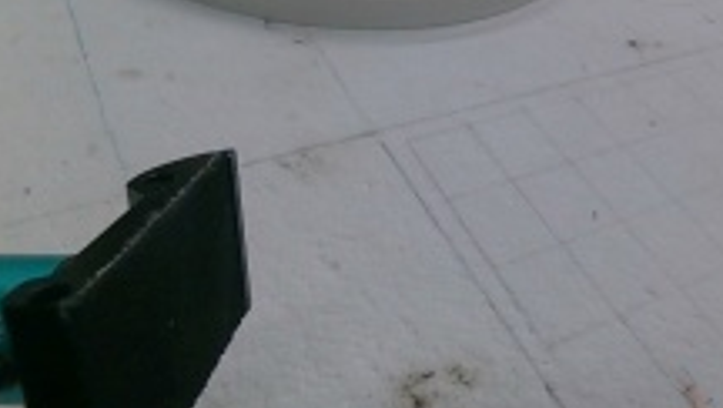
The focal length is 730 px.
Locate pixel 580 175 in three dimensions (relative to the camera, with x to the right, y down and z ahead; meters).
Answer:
(0.061, -0.008, 0.196)

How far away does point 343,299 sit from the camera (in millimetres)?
166

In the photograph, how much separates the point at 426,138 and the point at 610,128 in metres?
0.057

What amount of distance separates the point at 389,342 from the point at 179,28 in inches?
5.07

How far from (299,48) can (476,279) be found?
100mm

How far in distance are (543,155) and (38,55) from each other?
147 millimetres

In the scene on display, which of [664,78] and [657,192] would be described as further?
[664,78]

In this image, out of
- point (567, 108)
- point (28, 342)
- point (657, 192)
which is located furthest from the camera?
point (567, 108)

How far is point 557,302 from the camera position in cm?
16.7

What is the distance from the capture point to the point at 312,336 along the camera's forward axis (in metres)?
0.159

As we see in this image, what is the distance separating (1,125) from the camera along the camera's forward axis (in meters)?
0.199

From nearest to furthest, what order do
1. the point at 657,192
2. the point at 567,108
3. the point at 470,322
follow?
1. the point at 470,322
2. the point at 657,192
3. the point at 567,108

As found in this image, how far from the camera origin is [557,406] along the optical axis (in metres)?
0.149

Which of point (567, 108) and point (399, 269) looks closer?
point (399, 269)

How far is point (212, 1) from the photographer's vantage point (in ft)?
0.793

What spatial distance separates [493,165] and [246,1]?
3.94 inches

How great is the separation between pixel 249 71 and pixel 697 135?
0.451ft

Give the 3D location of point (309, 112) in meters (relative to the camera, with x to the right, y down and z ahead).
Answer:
(-0.014, -0.026, 0.209)

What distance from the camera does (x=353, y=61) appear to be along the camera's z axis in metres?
0.227

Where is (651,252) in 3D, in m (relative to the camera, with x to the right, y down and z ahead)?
(0.074, 0.013, 0.178)

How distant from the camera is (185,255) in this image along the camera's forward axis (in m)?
0.089

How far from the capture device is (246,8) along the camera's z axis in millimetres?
239

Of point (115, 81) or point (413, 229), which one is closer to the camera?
point (413, 229)
